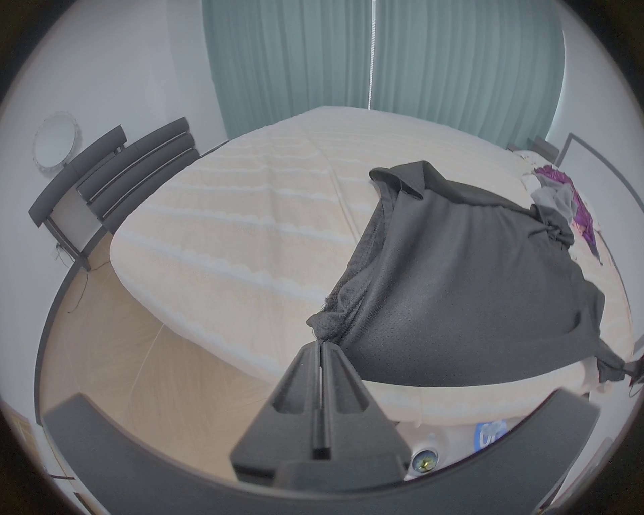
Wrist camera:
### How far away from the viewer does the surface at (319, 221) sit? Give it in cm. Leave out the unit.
22.0

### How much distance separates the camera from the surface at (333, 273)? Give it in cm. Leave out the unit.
17.5

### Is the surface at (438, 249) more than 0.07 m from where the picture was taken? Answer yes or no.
yes

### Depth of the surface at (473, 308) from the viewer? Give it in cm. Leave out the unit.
12.9

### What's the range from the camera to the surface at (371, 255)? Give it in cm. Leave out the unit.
16.8

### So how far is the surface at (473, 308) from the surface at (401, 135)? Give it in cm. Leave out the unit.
62.1

